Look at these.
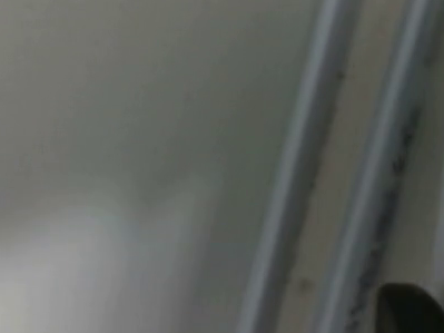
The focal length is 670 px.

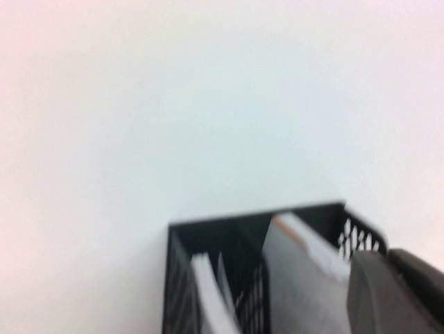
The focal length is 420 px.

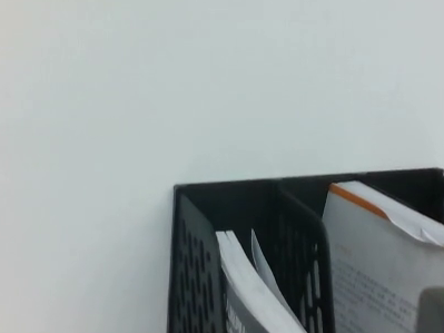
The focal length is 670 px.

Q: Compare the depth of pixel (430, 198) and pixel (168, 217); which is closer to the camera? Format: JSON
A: {"estimate": "pixel (168, 217)"}
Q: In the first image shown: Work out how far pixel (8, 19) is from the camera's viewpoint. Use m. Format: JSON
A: {"estimate_m": 0.10}
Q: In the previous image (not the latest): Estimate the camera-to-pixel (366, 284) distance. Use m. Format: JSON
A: {"estimate_m": 0.10}
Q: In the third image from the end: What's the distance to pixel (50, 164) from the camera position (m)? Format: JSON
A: {"estimate_m": 0.12}
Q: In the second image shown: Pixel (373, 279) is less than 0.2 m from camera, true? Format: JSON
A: {"estimate": true}
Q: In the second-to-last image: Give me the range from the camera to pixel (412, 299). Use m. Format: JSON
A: {"estimate_m": 0.09}
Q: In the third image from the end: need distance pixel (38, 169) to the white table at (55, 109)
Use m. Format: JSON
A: {"estimate_m": 0.01}
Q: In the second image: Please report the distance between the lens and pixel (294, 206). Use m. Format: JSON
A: {"estimate_m": 0.54}
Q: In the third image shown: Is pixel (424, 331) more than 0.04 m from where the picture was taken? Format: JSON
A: {"estimate": true}
